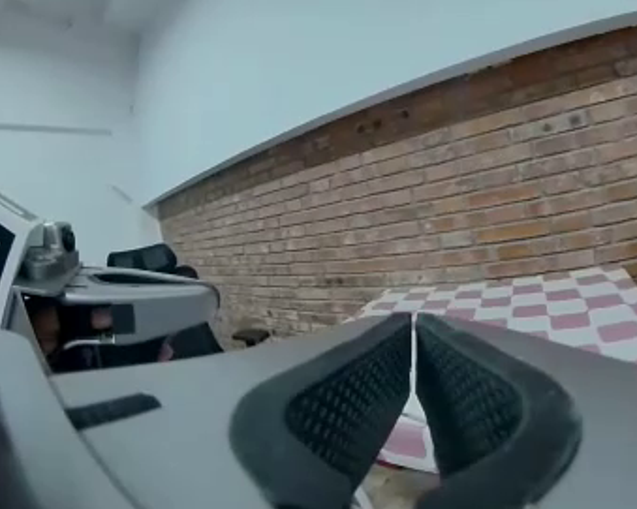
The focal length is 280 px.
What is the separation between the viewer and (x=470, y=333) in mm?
89

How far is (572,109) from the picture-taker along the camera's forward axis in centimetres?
50.5

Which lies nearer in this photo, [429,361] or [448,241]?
[429,361]

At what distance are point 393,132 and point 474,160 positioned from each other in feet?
1.03

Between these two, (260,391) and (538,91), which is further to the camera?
(538,91)

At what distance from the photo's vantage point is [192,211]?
2104 millimetres

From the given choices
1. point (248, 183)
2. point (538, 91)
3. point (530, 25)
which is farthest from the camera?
point (248, 183)

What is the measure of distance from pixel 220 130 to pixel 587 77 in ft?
5.27

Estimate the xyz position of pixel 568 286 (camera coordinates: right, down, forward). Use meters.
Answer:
(0.637, 0.130, 0.580)

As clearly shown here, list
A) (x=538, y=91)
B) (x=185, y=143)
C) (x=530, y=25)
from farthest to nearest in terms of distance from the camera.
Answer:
(x=185, y=143), (x=538, y=91), (x=530, y=25)

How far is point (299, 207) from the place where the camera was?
1322 millimetres

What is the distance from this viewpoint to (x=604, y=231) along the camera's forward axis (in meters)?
0.54

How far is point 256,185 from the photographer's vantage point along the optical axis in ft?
4.95

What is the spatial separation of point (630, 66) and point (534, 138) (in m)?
0.37

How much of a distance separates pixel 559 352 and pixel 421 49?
877mm

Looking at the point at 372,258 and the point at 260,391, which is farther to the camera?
the point at 372,258

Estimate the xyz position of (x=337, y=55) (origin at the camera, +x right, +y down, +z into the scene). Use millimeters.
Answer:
(28, -685, 846)

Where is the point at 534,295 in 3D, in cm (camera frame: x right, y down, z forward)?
(54.8, 14.3, 62.3)

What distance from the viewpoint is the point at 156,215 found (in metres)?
2.68

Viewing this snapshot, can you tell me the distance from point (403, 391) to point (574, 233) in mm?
849

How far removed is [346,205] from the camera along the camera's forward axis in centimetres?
114.0

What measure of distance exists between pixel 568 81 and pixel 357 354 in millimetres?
921

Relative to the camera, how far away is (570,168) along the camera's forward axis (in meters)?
0.56
